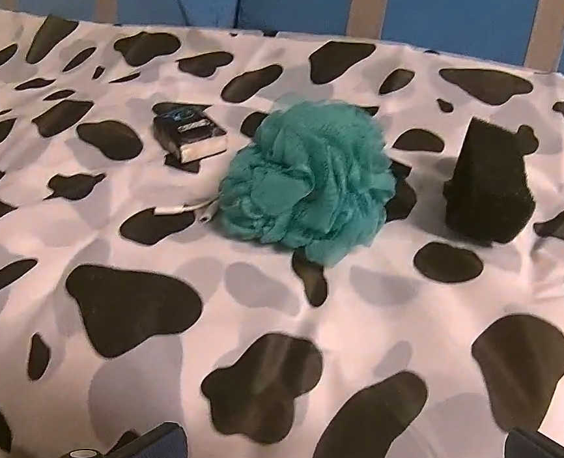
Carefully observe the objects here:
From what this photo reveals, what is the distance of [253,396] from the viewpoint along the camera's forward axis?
10.57 inches

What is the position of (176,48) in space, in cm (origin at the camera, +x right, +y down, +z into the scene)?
(-15.1, -25.5, 64.5)

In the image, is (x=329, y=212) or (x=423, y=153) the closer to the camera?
(x=329, y=212)

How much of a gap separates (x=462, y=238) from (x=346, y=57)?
325mm

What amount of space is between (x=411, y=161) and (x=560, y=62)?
26.1 centimetres

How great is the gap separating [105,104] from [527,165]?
1.492 ft

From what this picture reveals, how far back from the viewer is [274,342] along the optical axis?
295 millimetres

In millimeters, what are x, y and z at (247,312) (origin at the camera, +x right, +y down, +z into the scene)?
(-23, 54, 316)

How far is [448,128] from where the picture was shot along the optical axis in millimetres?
477

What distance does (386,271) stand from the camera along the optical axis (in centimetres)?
33.7

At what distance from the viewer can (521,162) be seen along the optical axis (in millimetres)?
341

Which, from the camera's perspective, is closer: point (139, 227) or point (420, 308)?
point (420, 308)

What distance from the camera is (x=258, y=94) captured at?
0.567 meters

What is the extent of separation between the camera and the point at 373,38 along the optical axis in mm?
584

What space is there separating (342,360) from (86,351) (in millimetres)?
166

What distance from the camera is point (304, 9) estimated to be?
0.602 metres

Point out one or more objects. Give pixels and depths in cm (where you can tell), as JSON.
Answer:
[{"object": "teal mesh bath pouf", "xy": [309, 183]}, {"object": "black foam block", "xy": [488, 186], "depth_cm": 30.3}, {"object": "small dark box", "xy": [189, 131], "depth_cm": 45.8}]

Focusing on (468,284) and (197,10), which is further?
(197,10)
